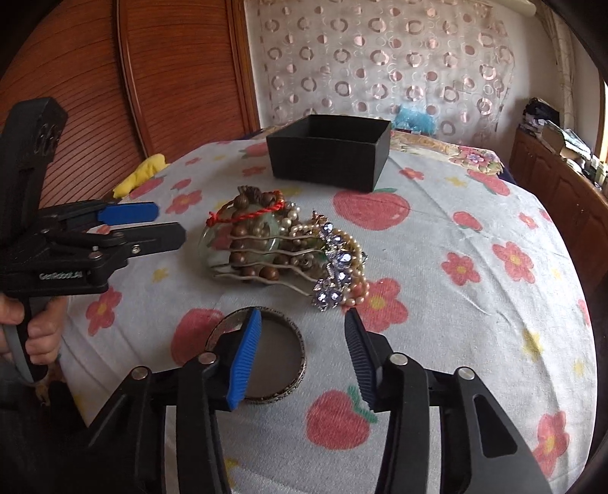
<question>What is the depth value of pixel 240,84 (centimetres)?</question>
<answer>That's 106.7 centimetres.</answer>
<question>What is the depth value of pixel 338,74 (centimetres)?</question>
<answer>That's 155.9 centimetres.</answer>
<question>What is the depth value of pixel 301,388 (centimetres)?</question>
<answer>That's 11.3 centimetres.</answer>
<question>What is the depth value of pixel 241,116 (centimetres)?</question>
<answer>That's 119.8 centimetres.</answer>
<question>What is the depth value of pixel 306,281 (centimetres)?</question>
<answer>That's 16.4 centimetres.</answer>
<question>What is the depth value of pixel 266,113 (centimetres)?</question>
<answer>That's 206.0 centimetres.</answer>
